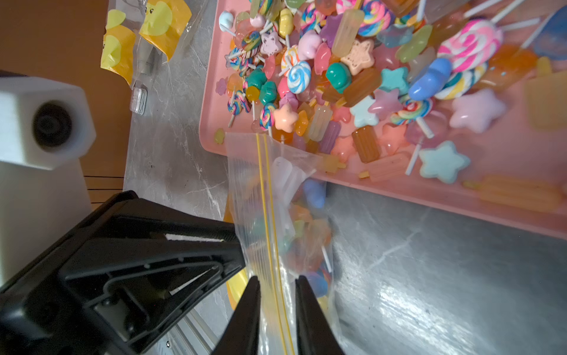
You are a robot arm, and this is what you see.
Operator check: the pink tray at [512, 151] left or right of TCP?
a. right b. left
a
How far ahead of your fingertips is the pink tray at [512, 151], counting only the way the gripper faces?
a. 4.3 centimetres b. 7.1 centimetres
a
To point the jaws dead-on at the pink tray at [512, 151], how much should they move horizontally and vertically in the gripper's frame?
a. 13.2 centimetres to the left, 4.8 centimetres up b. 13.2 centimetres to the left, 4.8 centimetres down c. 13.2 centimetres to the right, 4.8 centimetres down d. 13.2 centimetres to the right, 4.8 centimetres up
d
